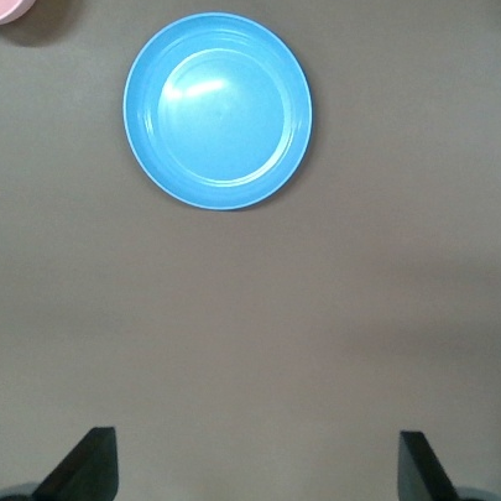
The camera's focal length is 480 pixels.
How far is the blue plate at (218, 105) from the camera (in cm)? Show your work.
Actual span ≈ 19.8 cm
Edges: (217, 12), (217, 208)
Span in the image = 208 - 12 = 196 px
Depth = focal length * actual span / span in the image = 480 * 19.8 / 196 = 48.5 cm
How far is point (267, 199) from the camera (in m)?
0.544
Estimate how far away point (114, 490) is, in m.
0.147
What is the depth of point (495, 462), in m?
0.626
